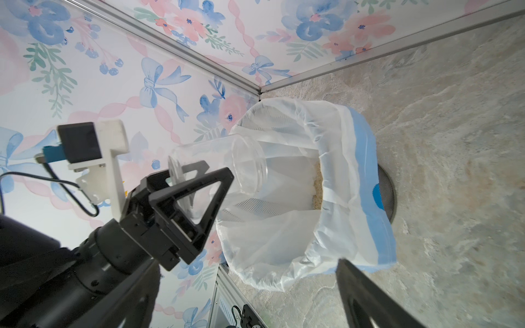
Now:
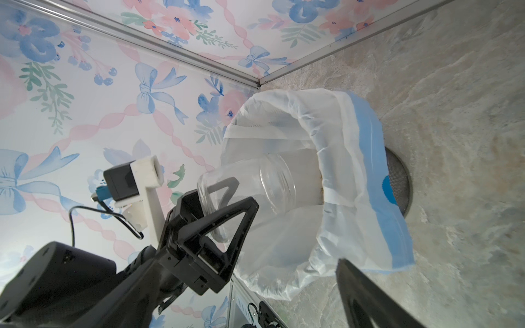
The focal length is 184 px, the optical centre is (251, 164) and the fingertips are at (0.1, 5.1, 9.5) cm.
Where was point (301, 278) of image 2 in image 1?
[296, 270]
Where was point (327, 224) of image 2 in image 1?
[324, 220]
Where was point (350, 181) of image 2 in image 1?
[346, 184]
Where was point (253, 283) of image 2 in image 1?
[247, 276]
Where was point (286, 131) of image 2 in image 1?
[287, 137]
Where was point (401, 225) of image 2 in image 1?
[387, 228]
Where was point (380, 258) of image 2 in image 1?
[368, 254]
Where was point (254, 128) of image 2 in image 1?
[258, 131]
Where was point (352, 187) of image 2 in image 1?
[347, 190]
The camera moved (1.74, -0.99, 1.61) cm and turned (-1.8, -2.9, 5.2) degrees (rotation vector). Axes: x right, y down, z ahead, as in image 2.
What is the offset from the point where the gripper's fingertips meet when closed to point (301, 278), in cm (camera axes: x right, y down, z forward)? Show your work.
In image 1: (296, 270)
Lens distortion: small
Without the rotation = (296, 270) rotated by (1.8, 2.9, -5.2) degrees = (314, 259)
Shift in y = 259 - 278 = -19 px
Pixels from centre = 259 - 164 = 95 px
Depth = (focal length · move down - pixels from centre · move ahead) / shift = (184 · (-0.99) - 95 · 1.61) / (-19) = (-182.16 - 152.95) / (-19) = -335.11 / (-19) = 17.6 cm
Right of the camera ≈ 4.8 cm
Down from the camera ≈ 10.3 cm
Offset = (right, down, depth) - fingertips = (4.8, 10.3, 17.6) - (0.1, 5.1, 9.5) = (4.7, 5.2, 8.1) cm
Between the fingers? no
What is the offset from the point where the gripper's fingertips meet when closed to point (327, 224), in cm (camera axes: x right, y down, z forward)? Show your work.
In image 1: (324, 220)
Lens distortion: small
Without the rotation = (324, 220) rotated by (1.8, 2.9, -5.2) degrees = (339, 208)
Shift in y = 208 - 224 = -16 px
Pixels from centre = 208 - 164 = 44 px
Depth = (focal length · move down - pixels from centre · move ahead) / shift = (184 · (-0.99) - 44 · 1.61) / (-16) = (-182.16 - 70.84) / (-16) = -253 / (-16) = 15.8 cm
Right of the camera ≈ 6.5 cm
Down from the camera ≈ 4.8 cm
Offset = (right, down, depth) - fingertips = (6.5, 4.8, 15.8) - (0.1, 5.1, 9.5) = (6.4, -0.3, 6.3) cm
Between the fingers? no
